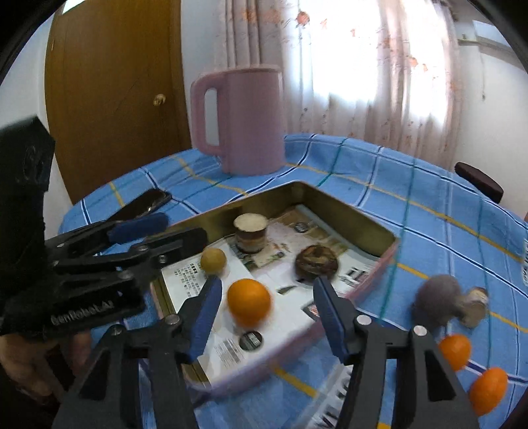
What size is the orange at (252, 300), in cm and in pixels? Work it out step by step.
True size ≈ 3.2 cm
Opposite edges: (230, 311), (269, 292)
Size in the image = sqrt((269 - 230)^2 + (311 - 292)^2) = 43 px
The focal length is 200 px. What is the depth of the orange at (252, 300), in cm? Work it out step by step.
Distance from the camera = focal length * true size / size in the image = 200 * 3.2 / 43 = 14.9 cm
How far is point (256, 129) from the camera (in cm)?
33.8
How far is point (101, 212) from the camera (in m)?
0.281
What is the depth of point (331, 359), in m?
0.121
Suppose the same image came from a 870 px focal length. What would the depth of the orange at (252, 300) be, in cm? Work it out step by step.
Distance from the camera = focal length * true size / size in the image = 870 * 3.2 / 43 = 64.7 cm
